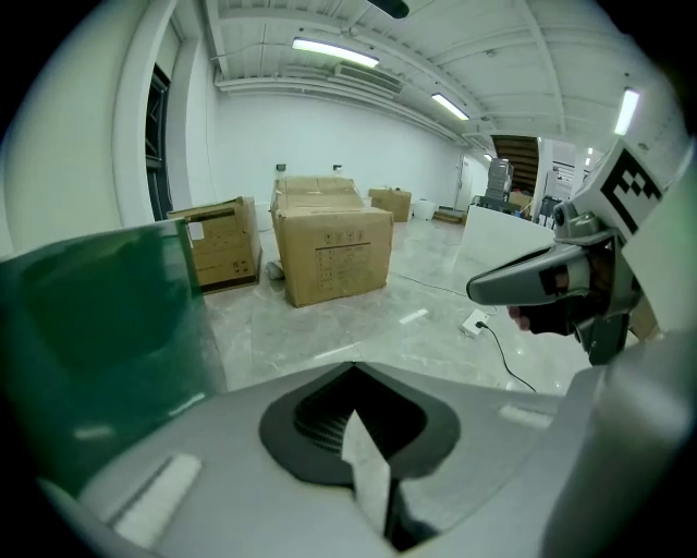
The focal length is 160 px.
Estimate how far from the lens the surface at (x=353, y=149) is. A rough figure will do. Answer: The surface at (x=353, y=149) sits about 2.7 m away.
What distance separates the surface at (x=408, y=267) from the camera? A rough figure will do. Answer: It's 1.3 m away.
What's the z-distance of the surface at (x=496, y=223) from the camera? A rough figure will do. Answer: I'd say 1.2 m.
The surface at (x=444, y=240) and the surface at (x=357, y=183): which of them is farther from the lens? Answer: I'd go with the surface at (x=357, y=183).
